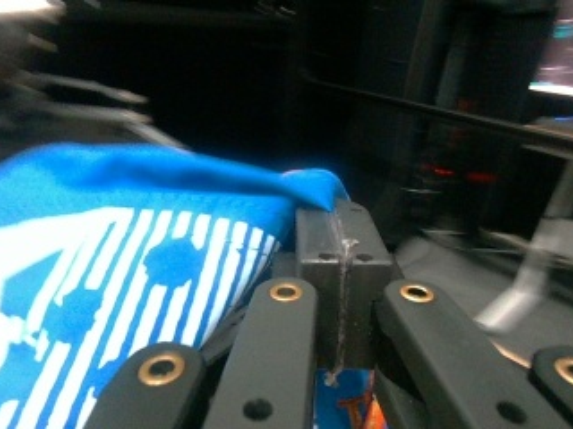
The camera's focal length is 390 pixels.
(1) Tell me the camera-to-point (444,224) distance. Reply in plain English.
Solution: The range from the camera to point (444,224) is 7.1 feet.
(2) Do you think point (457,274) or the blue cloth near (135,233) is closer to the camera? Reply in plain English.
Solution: Between point (457,274) and the blue cloth near (135,233), the one more in the foreground is the blue cloth near (135,233).
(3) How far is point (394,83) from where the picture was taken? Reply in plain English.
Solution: From the lens, point (394,83) is about 4.8 feet away.
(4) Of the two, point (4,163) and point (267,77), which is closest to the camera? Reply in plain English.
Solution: For point (4,163) versus point (267,77), closer to the camera is point (4,163).
